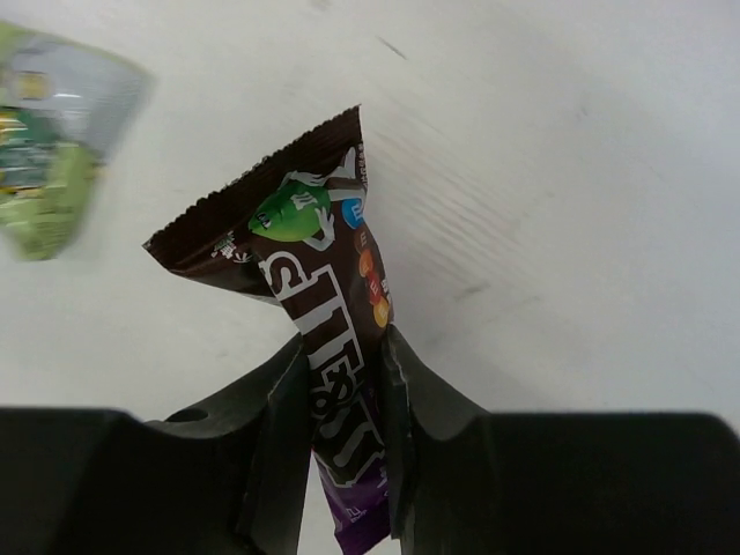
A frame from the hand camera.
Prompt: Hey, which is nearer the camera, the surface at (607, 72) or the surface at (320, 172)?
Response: The surface at (320, 172).

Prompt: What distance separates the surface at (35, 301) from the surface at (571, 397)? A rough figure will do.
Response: 24 centimetres.

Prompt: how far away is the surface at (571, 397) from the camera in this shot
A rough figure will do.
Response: 20 centimetres.

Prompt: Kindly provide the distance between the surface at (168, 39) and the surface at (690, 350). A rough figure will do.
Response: 25 centimetres.

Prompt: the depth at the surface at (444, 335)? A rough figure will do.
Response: 19 centimetres.

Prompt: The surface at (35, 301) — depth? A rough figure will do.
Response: 19 centimetres.

